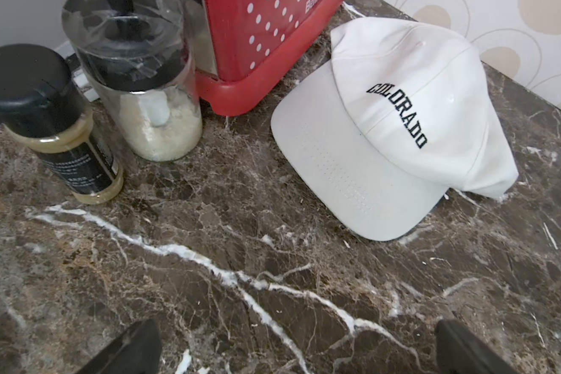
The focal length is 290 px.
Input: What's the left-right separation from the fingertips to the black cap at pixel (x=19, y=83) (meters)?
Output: left by 0.130m
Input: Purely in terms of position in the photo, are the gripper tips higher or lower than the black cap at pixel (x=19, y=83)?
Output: lower
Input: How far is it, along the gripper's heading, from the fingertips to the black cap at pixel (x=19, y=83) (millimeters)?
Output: 76mm
